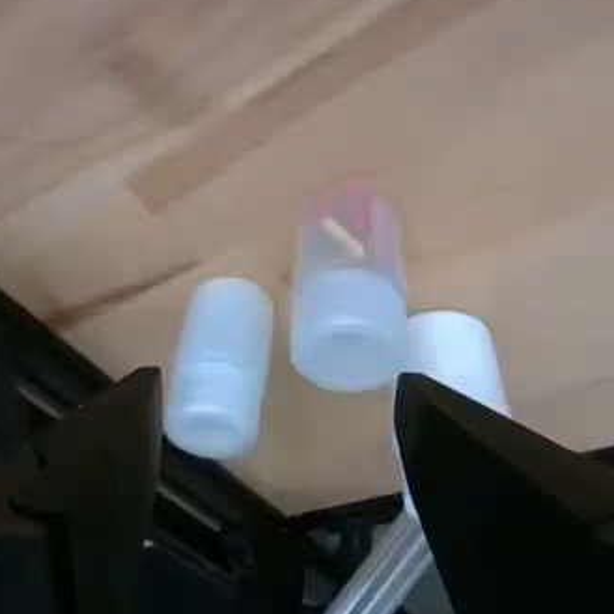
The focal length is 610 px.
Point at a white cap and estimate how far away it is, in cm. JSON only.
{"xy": [221, 361], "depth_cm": 20.6}
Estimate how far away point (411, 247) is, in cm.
21.9
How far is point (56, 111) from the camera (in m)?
0.197
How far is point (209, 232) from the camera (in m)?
0.225
